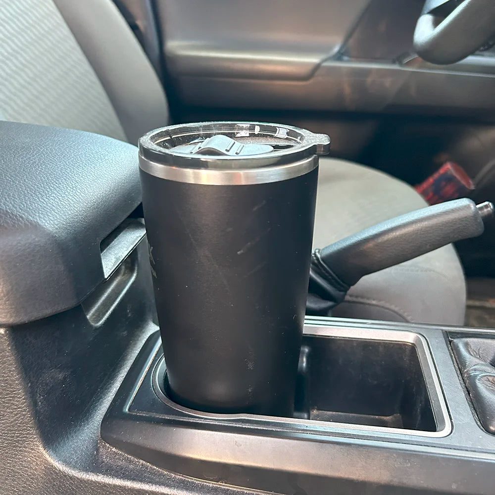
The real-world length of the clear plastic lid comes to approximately 94 mm.
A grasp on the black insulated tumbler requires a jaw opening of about 81 mm.
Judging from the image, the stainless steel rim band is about 84 mm long.
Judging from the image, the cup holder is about 189 mm long.
